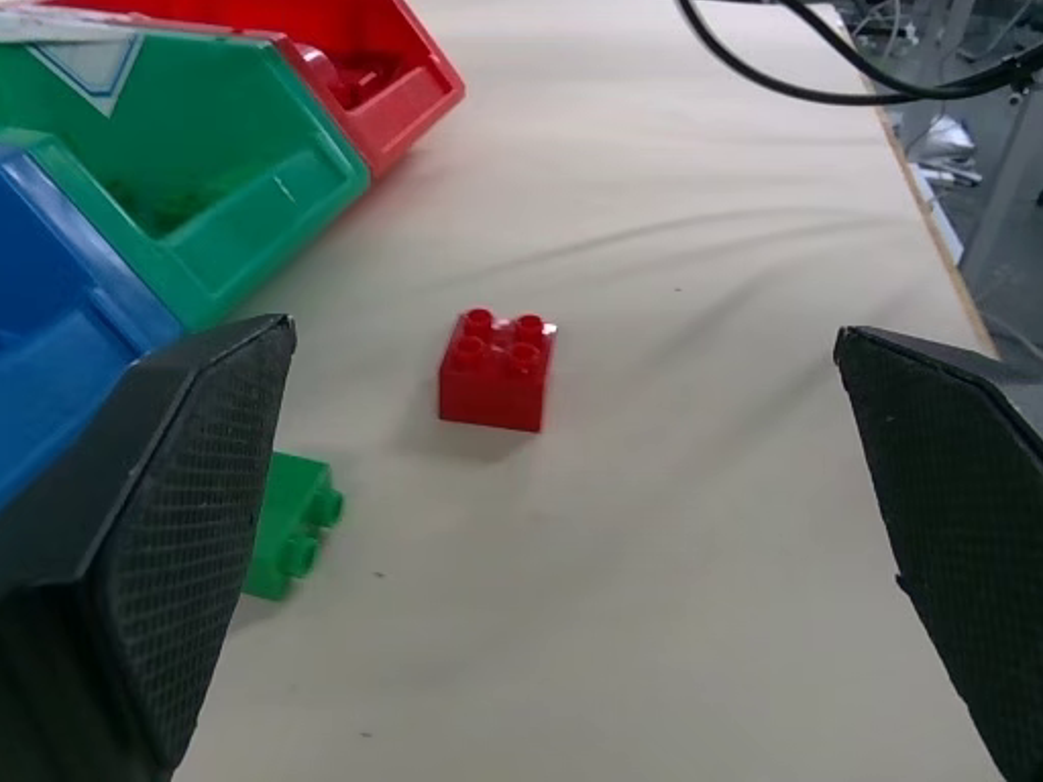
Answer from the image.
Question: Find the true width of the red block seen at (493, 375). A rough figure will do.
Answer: 3 centimeters

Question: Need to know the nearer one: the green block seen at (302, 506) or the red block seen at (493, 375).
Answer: The green block

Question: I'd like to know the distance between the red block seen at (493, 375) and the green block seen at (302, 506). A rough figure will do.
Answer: 7 centimeters

